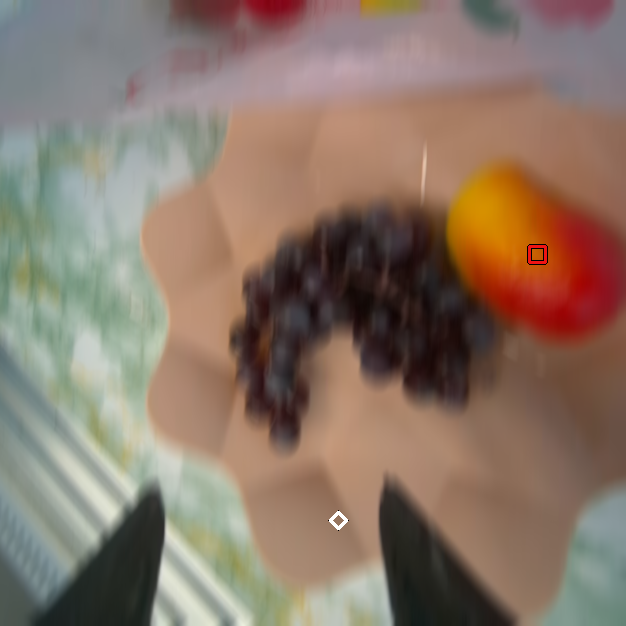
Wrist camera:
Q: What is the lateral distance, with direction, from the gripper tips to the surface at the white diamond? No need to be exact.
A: Right: 4cm.
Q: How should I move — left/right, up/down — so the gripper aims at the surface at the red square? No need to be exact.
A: Right: 11cm / up: 4cm.
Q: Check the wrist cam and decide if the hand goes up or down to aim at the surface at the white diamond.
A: Down.
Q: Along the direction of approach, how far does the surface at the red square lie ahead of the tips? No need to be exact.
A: 7cm.
